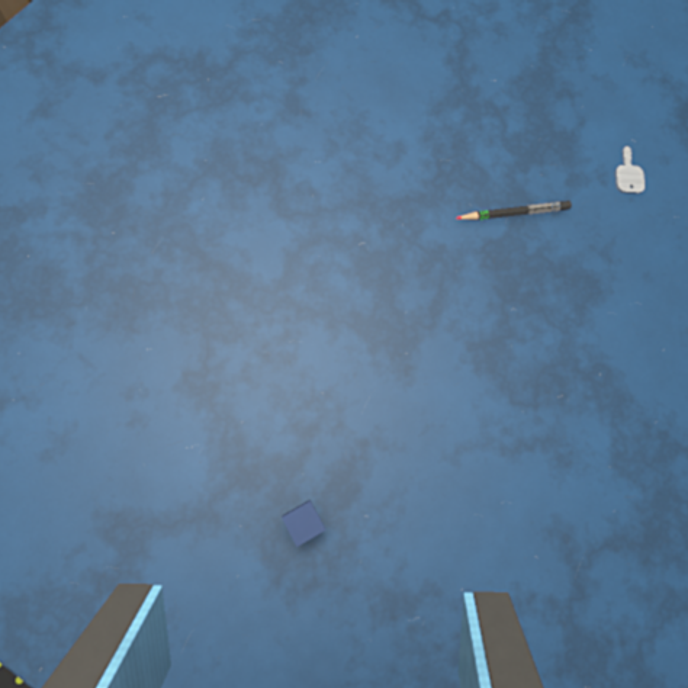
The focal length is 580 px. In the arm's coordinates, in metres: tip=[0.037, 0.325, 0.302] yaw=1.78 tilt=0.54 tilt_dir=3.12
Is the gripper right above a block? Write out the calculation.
Block: at (304, 523)
Going straight down, the gripper lands at: (306, 523)
Error right in the image ≈ -0.001 m
Error up in the image ≈ 0.000 m
Image right, in the arm's axes = (cos(yaw), sin(yaw)) = (cos(1.78), sin(1.78)) = (-0.208, 0.978)
Image up, in the arm's axes = (-sin(yaw), cos(yaw)) = (-0.978, -0.208)
Move = error right * image right + error up * image up = -0.001 * (-0.208, 0.978) + 0.000 * (-0.978, -0.208) = (0.000, -0.001) m
Target = tip + move = (0.037, 0.325) + (0.000, -0.001) = (0.037, 0.324) m
Length of the move = sqrt(0.000^2 + (-0.001)^2) = 0.001 m
Lined up (within 0.02 m)? 0.001 < 0.02, so yes
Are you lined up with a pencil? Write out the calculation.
Pencil: at (518, 211)
Going straight down, the gripper lands at: (306, 523)
Error right in the image ≈ 0.175 m
Error up in the image ≈ 0.263 m
Image right, in the arm's axes = (cos(yaw), sin(yaw)) = (cos(1.78), sin(1.78)) = (-0.208, 0.978)
Image up, in the arm's axes = (-sin(yaw), cos(yaw)) = (-0.978, -0.208)
Move = error right * image right + error up * image up = 0.175 * (-0.208, 0.978) + 0.263 * (-0.978, -0.208) = (-0.294, 0.116) m
Target = tip + move = (0.037, 0.325) + (-0.294, 0.116) = (-0.257, 0.441) m
Length of the move = sqrt((-0.294)^2 + 0.116^2) = 0.316 m
Lined up (within 0.02 m)? 0.316 >= 0.02, so no
